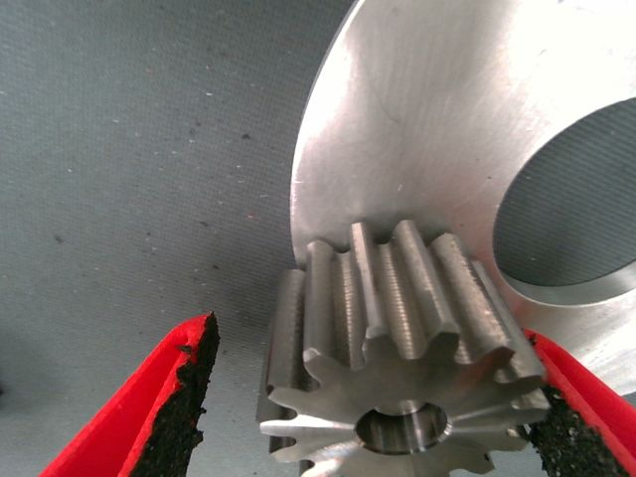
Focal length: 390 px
Measured in 3D, the distance from the plate near (447, 129) to the spot at pixel (415, 60) is 1.5 centimetres.
From the look of it, the spot at pixel (85, 219) is 8.8 centimetres from the camera.
The range from the camera to the plate near (447, 129) is 7.6 centimetres.
From the viewpoint of this photo, the spot at pixel (4, 224) is 8.8 centimetres away.
The vector from the spot at pixel (525, 22) to the spot at pixel (85, 219) has a length of 9.7 centimetres.
The direct distance between the spot at pixel (351, 54) and the spot at pixel (157, 131) works out to 4.1 centimetres.
The spot at pixel (525, 22) sits 6.5 centimetres from the camera.
